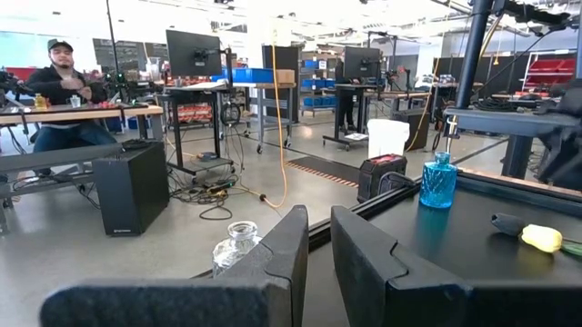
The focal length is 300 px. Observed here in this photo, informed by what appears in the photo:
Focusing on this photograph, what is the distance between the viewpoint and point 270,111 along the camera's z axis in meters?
4.763

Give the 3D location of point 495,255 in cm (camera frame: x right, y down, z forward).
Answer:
(30.2, 13.4, 43.7)

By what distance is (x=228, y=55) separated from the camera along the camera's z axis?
3102mm

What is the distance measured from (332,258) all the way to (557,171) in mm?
427

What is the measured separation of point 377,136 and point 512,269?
9.482 feet

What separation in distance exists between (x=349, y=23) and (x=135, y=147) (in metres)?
4.644

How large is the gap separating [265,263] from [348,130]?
4.873 meters

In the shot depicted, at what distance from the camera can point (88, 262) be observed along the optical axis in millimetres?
1756

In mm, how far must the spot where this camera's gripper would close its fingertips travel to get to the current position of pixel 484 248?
464

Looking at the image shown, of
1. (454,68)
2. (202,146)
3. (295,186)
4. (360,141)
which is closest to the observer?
(295,186)

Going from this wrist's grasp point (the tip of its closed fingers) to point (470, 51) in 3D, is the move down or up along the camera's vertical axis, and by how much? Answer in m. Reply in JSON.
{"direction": "up", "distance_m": 0.425}

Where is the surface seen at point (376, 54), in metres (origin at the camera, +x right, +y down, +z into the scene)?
(1.107, -1.492, 3.901)

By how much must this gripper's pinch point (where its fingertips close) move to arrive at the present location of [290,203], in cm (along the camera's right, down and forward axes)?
(-3.8, 31.3, 249.2)

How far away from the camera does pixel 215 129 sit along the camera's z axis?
3411 millimetres

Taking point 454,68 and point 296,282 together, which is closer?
point 296,282

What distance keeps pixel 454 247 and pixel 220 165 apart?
9.674 feet

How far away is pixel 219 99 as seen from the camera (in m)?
3.274

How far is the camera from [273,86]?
4037 mm

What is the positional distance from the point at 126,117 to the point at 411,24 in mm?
5002

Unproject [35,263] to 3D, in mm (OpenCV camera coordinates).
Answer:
(-1546, 585, 1743)

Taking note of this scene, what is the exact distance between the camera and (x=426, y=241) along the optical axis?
47.7cm

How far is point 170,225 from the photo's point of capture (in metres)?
2.204

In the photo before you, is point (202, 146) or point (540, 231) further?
point (202, 146)

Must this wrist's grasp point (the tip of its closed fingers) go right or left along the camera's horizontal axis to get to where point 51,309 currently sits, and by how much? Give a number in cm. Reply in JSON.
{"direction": "left", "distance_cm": 4.0}

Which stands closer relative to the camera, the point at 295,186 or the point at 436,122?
the point at 295,186

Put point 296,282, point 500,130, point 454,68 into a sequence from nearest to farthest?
point 296,282, point 500,130, point 454,68

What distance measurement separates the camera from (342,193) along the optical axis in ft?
9.215
